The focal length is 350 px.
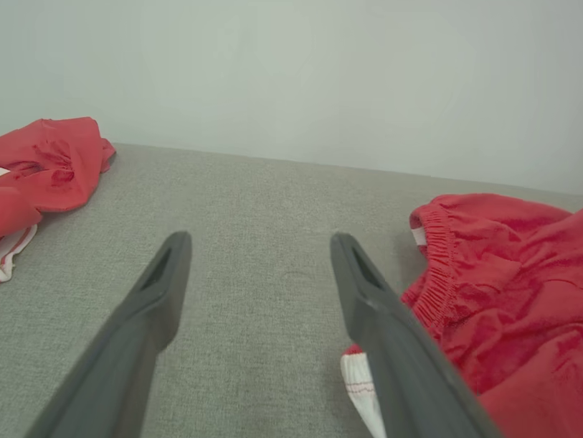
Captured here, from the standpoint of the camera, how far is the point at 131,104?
56.9cm

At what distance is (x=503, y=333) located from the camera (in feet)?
0.78

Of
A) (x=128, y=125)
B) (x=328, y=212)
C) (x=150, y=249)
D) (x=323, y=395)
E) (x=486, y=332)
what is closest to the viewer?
(x=323, y=395)

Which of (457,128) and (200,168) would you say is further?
(457,128)

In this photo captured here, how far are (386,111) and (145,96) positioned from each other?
41.5cm

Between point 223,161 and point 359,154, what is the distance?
32.1 cm

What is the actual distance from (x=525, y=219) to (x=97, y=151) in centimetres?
39.9

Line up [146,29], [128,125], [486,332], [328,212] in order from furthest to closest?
[128,125] → [146,29] → [328,212] → [486,332]

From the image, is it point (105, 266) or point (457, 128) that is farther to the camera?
point (457, 128)

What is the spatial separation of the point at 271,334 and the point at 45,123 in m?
0.32

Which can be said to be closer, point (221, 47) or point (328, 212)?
point (328, 212)

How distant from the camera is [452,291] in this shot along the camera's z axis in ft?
0.77

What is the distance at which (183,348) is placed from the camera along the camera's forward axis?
0.663ft

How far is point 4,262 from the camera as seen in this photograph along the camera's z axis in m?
0.22

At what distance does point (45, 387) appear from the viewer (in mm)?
170

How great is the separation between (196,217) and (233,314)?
0.373 feet

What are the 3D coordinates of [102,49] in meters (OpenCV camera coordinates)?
(-0.301, -0.271, 0.519)

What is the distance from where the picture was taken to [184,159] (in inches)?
16.68

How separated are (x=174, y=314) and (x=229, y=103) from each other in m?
0.55

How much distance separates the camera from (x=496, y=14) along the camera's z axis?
1.841ft

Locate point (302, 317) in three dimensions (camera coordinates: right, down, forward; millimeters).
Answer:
(7, 64, 234)

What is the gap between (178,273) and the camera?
90mm

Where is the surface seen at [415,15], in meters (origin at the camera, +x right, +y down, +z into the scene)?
(0.188, -0.311, 0.548)
